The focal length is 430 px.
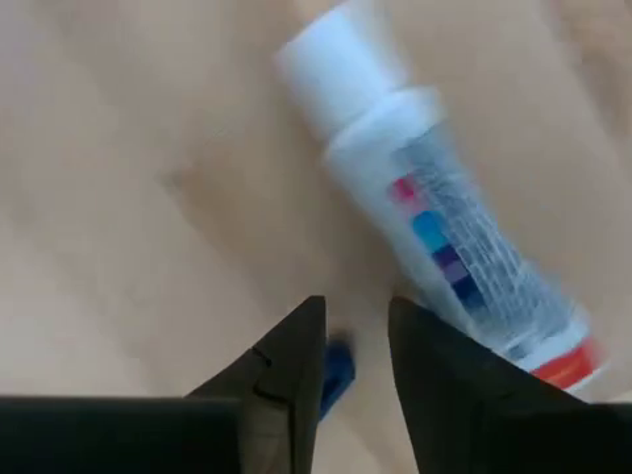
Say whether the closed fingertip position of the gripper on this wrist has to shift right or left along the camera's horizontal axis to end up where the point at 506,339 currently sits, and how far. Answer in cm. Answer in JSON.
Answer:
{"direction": "right", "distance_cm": 3.0}

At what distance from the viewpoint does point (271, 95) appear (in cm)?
10.6

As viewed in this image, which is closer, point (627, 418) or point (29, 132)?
point (627, 418)

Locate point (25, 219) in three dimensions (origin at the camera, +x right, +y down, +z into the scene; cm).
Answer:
(-8.5, -0.5, 12.6)

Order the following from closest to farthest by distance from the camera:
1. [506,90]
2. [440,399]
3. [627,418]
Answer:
[627,418] → [440,399] → [506,90]

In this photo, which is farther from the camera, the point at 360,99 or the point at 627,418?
the point at 360,99

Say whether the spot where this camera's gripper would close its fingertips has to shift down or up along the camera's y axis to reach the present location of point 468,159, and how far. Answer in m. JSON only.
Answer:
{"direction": "up", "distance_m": 0.038}

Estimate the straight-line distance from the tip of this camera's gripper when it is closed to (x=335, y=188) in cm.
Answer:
3.2

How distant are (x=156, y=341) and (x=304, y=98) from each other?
8.7 cm

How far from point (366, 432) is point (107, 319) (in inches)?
3.49

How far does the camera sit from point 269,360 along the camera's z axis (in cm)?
7.0

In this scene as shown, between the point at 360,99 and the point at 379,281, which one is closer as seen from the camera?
the point at 360,99

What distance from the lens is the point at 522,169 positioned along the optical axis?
103 mm

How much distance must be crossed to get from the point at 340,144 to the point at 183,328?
79 mm

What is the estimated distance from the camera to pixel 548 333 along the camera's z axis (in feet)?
0.32

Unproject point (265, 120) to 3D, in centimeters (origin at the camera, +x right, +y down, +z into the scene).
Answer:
(-1.3, -2.9, 10.8)

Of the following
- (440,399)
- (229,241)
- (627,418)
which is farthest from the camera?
(229,241)

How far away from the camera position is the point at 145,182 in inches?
4.63

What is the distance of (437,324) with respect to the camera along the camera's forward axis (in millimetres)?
87

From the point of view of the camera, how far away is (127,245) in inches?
4.91

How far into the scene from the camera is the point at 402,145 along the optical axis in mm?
84

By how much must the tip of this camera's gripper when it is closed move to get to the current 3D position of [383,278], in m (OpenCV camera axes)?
(0.005, -0.008, 0.008)

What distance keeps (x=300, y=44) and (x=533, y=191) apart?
0.216ft

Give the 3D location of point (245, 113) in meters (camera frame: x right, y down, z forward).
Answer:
(-0.018, -0.031, 0.108)

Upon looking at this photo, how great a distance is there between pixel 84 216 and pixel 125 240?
13 mm

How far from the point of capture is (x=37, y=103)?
0.375 feet

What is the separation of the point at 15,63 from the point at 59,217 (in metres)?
0.04
